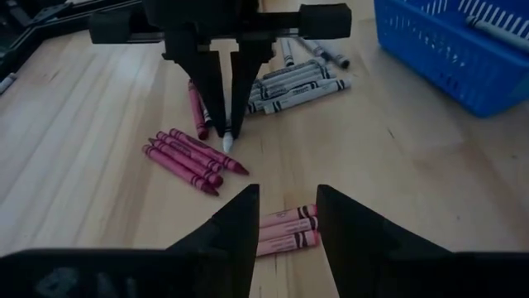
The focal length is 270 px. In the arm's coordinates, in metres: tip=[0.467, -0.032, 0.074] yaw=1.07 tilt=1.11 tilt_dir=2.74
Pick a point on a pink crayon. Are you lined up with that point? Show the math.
Pink crayon: pixel (306, 211)
Going straight down, the gripper lands at: (306, 261)
Error right in the picture: about 0.004 m
Error up in the picture: about 0.028 m
Picture right, in the arm's axes = (cos(yaw), sin(yaw)) = (cos(1.07), sin(1.07)) = (0.480, 0.877)
Picture up, in the arm's axes = (-sin(yaw), cos(yaw)) = (-0.877, 0.480)
Move = error right * picture right + error up * picture up = 0.004 * (0.480, 0.877) + 0.028 * (-0.877, 0.480) = (-0.023, 0.017) m
New position = tip + move = (0.467, -0.032) + (-0.023, 0.017) = (0.444, -0.015) m
Length of the move = sqrt((-0.023)^2 + 0.017^2) = 0.029 m
Lined up (within 0.02 m)? 0.029 >= 0.02, so no
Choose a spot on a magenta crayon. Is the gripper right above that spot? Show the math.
Magenta crayon: pixel (230, 164)
Going straight down, the gripper lands at: (306, 261)
Error right in the picture: about -0.051 m
Error up in the picture: about 0.074 m
Picture right, in the arm's axes = (cos(yaw), sin(yaw)) = (cos(1.07), sin(1.07)) = (0.480, 0.877)
Picture up, in the arm's axes = (-sin(yaw), cos(yaw)) = (-0.877, 0.480)
Move = error right * picture right + error up * picture up = -0.051 * (0.480, 0.877) + 0.074 * (-0.877, 0.480) = (-0.089, -0.009) m
New position = tip + move = (0.467, -0.032) + (-0.089, -0.009) = (0.378, -0.041) m
Length of the move = sqrt((-0.089)^2 + (-0.009)^2) = 0.089 m
Lined up (within 0.02 m)? 0.089 >= 0.02, so no
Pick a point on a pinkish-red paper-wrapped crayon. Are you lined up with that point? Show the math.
Pinkish-red paper-wrapped crayon: pixel (193, 154)
Going straight down, the gripper lands at: (306, 261)
Error right in the picture: about -0.082 m
Error up in the picture: about 0.088 m
Picture right, in the arm's axes = (cos(yaw), sin(yaw)) = (cos(1.07), sin(1.07)) = (0.480, 0.877)
Picture up, in the arm's axes = (-sin(yaw), cos(yaw)) = (-0.877, 0.480)
Move = error right * picture right + error up * picture up = -0.082 * (0.480, 0.877) + 0.088 * (-0.877, 0.480) = (-0.117, -0.030) m
New position = tip + move = (0.467, -0.032) + (-0.117, -0.030) = (0.350, -0.062) m
Length of the move = sqrt((-0.117)^2 + (-0.030)^2) = 0.121 m
Lined up (within 0.02 m)? 0.121 >= 0.02, so no
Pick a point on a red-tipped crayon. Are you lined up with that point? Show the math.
Red-tipped crayon: pixel (173, 153)
Going straight down, the gripper lands at: (306, 261)
Error right in the picture: about -0.101 m
Error up in the picture: about 0.092 m
Picture right, in the arm's axes = (cos(yaw), sin(yaw)) = (cos(1.07), sin(1.07)) = (0.480, 0.877)
Picture up, in the arm's axes = (-sin(yaw), cos(yaw)) = (-0.877, 0.480)
Move = error right * picture right + error up * picture up = -0.101 * (0.480, 0.877) + 0.092 * (-0.877, 0.480) = (-0.129, -0.044) m
New position = tip + move = (0.467, -0.032) + (-0.129, -0.044) = (0.338, -0.076) m
Length of the move = sqrt((-0.129)^2 + (-0.044)^2) = 0.136 m
Lined up (within 0.02 m)? 0.136 >= 0.02, so no
